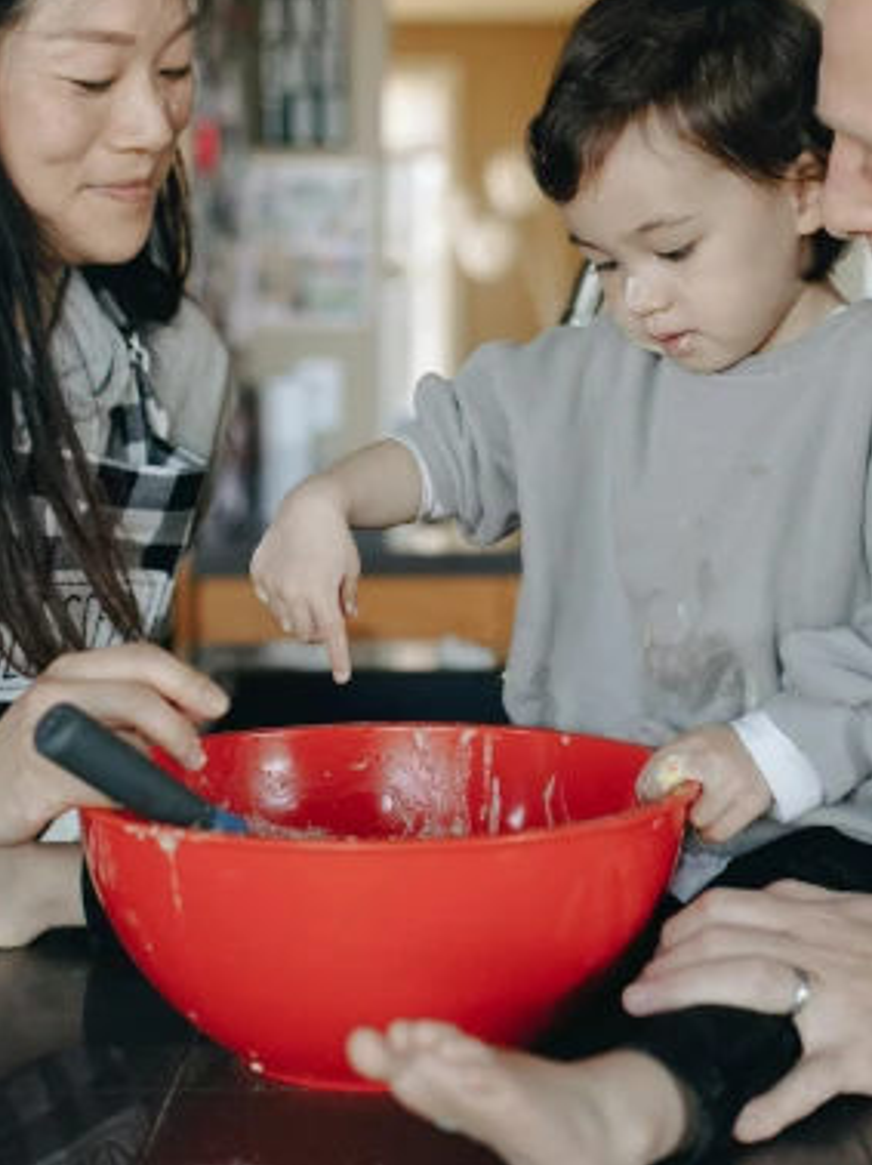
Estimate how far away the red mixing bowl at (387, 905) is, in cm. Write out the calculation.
Opposite edges: (86, 859), (680, 859)
Actual size ≈ 26.6 cm
Size in the image = 680 − 86 = 594 px
Focal length ≈ 2080 px
Distance = focal length × actual size / size in the image = 2080 × 26.6 / 594 = 93.1 cm
